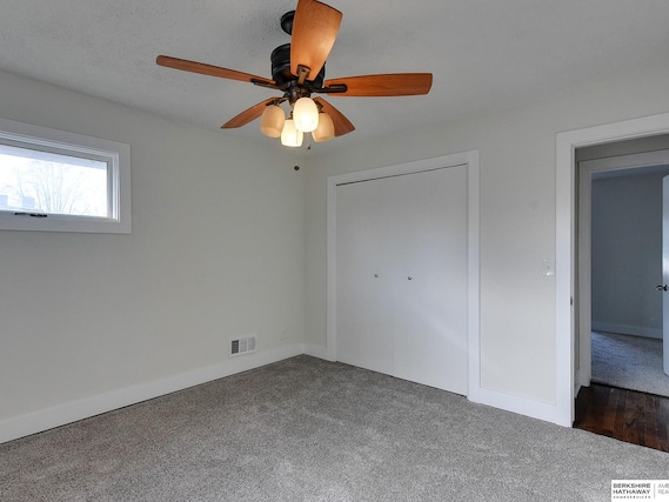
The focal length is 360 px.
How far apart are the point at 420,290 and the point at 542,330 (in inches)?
40.8

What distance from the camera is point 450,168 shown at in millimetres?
3271

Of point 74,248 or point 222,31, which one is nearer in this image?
point 222,31

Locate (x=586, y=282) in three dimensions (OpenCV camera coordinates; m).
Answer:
(2.35, 0.30, 3.51)

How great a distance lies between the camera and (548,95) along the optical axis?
8.87 feet

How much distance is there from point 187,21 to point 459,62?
61.3 inches

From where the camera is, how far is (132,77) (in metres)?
2.34

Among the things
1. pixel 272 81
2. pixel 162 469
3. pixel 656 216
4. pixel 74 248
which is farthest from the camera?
pixel 656 216

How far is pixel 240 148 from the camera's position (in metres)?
3.69

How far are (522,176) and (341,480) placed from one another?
247cm

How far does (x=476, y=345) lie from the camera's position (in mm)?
3085

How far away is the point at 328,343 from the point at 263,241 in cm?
137

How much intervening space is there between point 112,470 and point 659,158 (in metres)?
4.62

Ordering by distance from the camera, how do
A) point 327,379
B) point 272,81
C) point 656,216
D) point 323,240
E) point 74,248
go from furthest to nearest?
point 656,216 → point 323,240 → point 327,379 → point 74,248 → point 272,81

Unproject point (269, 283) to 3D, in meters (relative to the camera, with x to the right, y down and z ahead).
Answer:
(-0.72, 0.37, 4.00)

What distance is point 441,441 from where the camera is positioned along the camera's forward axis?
2392 mm

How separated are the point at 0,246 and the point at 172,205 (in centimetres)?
121

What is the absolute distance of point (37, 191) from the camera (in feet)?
8.07

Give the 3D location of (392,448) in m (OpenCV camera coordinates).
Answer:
(0.36, 1.24, 2.29)

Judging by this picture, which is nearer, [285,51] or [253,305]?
[285,51]

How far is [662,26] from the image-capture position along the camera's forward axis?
6.28ft

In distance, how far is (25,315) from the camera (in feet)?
7.75

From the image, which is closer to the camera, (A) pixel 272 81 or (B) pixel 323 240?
(A) pixel 272 81
